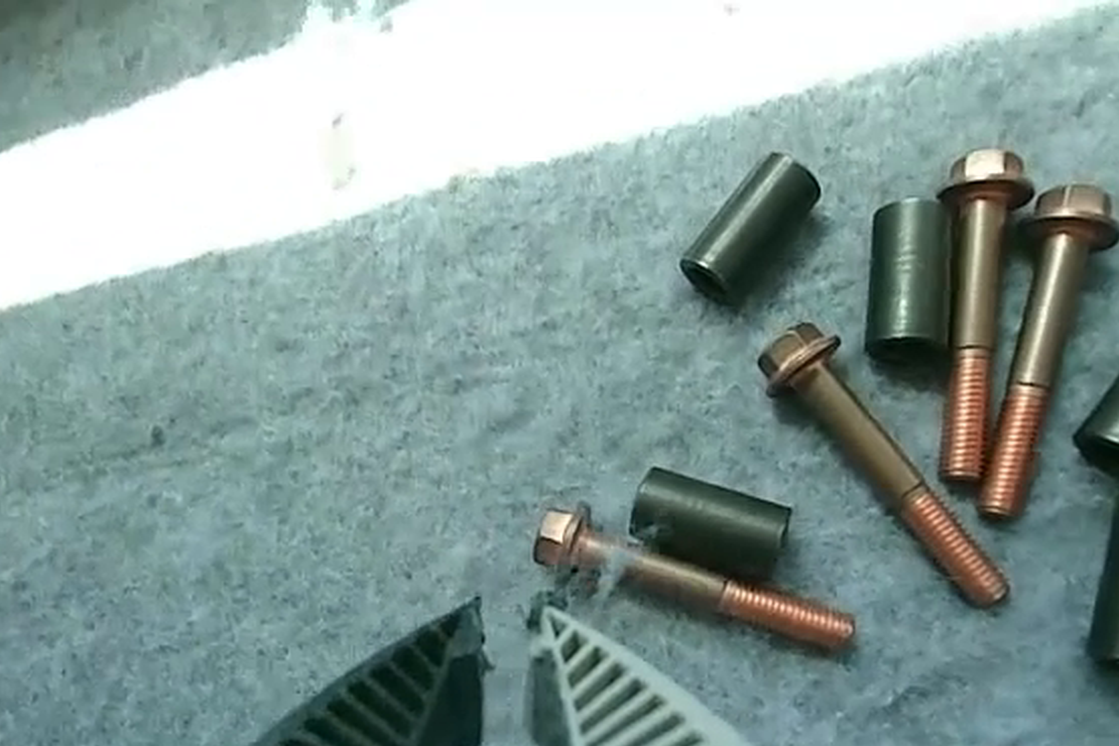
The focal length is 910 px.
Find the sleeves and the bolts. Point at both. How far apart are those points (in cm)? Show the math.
Sleeves: at (753, 228), depth ≈ 21.8 cm
Bolts: at (698, 579), depth ≈ 21.1 cm
Offset across the image ≈ 8.5 cm
Depth offset = 21.8 - 21.1 = 0.7 cm
Distance = √(offset across the image² + depth offset²) = √(8.5² + 0.7²) = 8.5 cm
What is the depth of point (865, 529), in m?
0.213
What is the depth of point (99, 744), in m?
0.250
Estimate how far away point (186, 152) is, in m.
0.285
